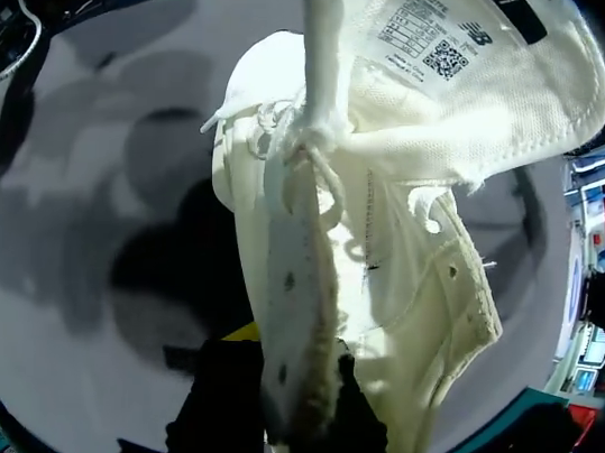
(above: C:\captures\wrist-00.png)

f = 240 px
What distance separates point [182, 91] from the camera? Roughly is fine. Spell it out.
six inches

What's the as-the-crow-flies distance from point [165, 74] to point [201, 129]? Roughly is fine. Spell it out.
three inches

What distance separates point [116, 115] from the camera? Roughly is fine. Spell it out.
five inches

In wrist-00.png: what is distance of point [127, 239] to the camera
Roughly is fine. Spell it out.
five inches

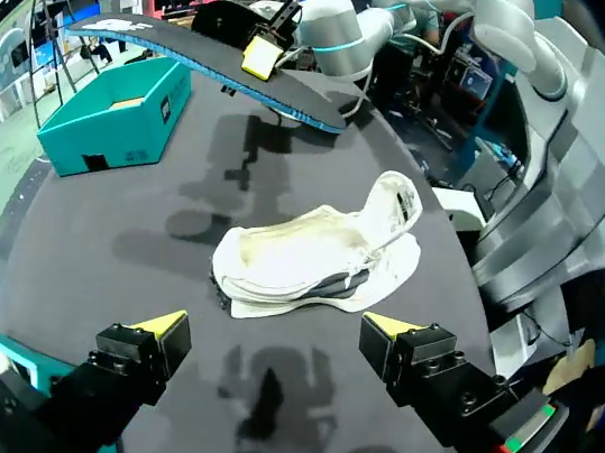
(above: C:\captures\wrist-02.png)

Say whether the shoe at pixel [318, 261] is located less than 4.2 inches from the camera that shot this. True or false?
false

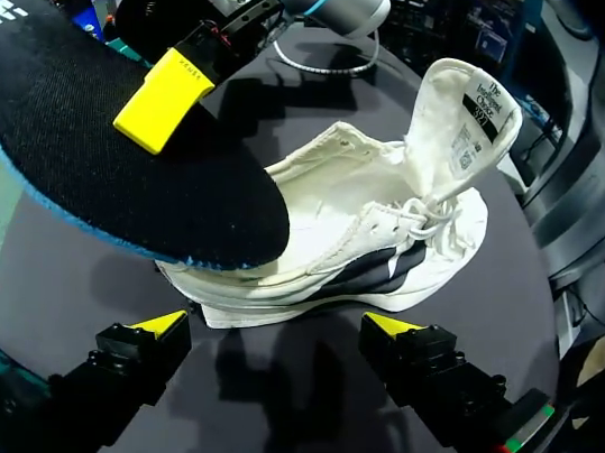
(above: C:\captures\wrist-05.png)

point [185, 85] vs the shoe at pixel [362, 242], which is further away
the shoe at pixel [362, 242]

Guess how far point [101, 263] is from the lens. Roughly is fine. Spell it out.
seven inches

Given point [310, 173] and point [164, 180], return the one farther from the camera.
point [310, 173]

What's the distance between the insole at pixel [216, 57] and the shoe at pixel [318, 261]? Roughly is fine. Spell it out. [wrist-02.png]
eight inches

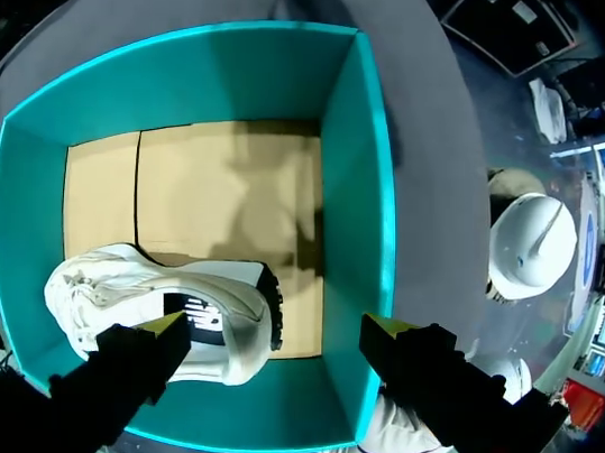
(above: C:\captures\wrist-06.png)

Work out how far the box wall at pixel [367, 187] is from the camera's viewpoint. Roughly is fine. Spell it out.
five inches

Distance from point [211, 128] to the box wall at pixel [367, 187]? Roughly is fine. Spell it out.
eight inches

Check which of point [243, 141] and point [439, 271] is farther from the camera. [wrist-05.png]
point [243, 141]

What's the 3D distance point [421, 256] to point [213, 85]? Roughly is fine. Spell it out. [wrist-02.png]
thirty inches

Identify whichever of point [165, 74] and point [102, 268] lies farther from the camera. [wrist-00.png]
point [165, 74]

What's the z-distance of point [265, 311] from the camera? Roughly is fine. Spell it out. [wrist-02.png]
eleven inches

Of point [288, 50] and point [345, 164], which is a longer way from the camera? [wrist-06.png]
point [345, 164]

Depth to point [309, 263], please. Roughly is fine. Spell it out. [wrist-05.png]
four inches

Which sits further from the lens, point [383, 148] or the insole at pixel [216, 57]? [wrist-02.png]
point [383, 148]

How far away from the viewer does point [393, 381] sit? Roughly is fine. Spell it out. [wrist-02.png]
three inches

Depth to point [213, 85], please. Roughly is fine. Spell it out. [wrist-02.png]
twenty-five inches

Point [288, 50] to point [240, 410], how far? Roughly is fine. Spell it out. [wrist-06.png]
eleven inches

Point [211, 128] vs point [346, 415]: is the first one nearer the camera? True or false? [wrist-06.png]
false

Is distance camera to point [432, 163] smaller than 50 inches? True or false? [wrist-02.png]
false

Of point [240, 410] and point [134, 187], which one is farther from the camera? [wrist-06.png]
point [134, 187]

